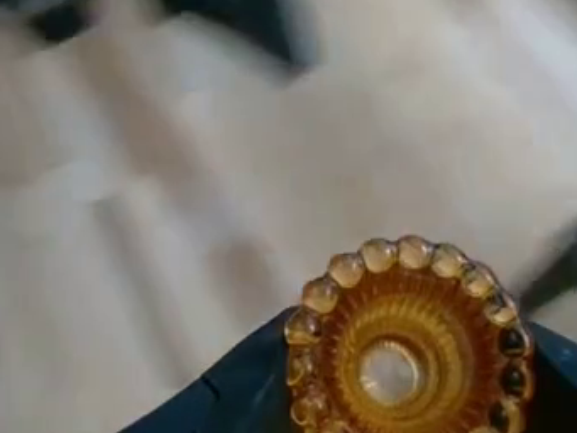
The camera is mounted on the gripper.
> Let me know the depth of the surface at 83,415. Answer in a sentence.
The surface at 83,415 is at a depth of 0.334 m.
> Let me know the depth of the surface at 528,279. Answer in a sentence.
The surface at 528,279 is at a depth of 0.320 m.
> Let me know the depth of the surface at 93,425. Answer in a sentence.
The surface at 93,425 is at a depth of 0.330 m.
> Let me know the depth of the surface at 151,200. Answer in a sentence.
The surface at 151,200 is at a depth of 0.389 m.
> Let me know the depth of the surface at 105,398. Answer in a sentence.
The surface at 105,398 is at a depth of 0.336 m.
